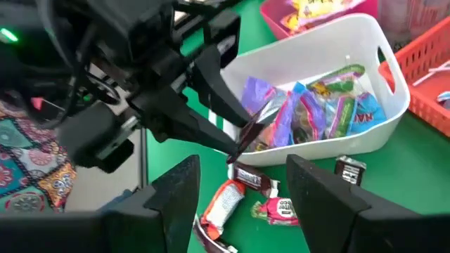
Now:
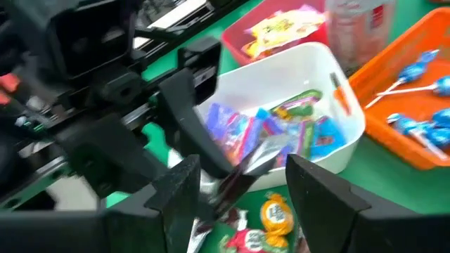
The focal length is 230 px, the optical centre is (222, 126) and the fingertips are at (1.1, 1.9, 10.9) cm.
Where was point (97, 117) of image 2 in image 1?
[155, 87]
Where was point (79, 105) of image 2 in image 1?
[141, 80]
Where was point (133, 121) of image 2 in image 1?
[178, 88]
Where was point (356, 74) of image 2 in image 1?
[406, 48]
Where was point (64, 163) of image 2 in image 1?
[137, 120]
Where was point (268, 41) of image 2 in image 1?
[310, 12]
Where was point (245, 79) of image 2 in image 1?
[283, 53]
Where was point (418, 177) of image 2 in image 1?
out of view
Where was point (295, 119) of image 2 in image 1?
[333, 95]
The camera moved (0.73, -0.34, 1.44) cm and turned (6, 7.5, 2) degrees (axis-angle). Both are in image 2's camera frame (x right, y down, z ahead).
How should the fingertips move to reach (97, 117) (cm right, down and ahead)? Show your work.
Same point in image 1: (155, 87)
Lens distortion: small
Without the rotation = (155, 87) rotated by (-6, -7.5, -2) degrees = (121, 113)
Disparity in x = 121 - 97 = 24 px
Pixels from centre = 121 - 222 = -101 px
Depth = (focal length * move right - pixels from centre * move ahead) / disparity = (230 * 0.73 - (-101) * 1.44) / 24 = (167.9 - (-145.44)) / 24 = 313.34 / 24 = 13.1 cm
Right of the camera = (x - centre x) * depth / focal length = (97 - 222) * 13.1 / 230 = -7.1 cm
Down from the camera = (y - centre y) * depth / focal length = (117 - 126) * 13.1 / 230 = -0.5 cm
From the fingertips = (right, down, depth) - fingertips = (-7.1, -0.5, 13.1) - (1.1, 1.9, 10.9) = (-8.2, -2.4, 2.2) cm
Between the fingers? no
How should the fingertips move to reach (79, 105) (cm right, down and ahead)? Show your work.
Same point in image 1: (141, 80)
Lens distortion: small
Without the rotation = (141, 80) rotated by (-6, -7.5, -2) degrees = (106, 106)
Disparity in x = 106 - 79 = 27 px
Pixels from centre = 106 - 222 = -116 px
Depth = (focal length * move right - pixels from centre * move ahead) / disparity = (230 * 0.73 - (-116) * 1.44) / 27 = (167.9 - (-167.04)) / 27 = 334.94 / 27 = 12.4 cm
Right of the camera = (x - centre x) * depth / focal length = (79 - 222) * 12.4 / 230 = -7.7 cm
Down from the camera = (y - centre y) * depth / focal length = (105 - 126) * 12.4 / 230 = -1.1 cm
From the fingertips = (right, down, depth) - fingertips = (-7.7, -1.1, 12.4) - (1.1, 1.9, 10.9) = (-8.8, -3.0, 1.5) cm
Between the fingers? no
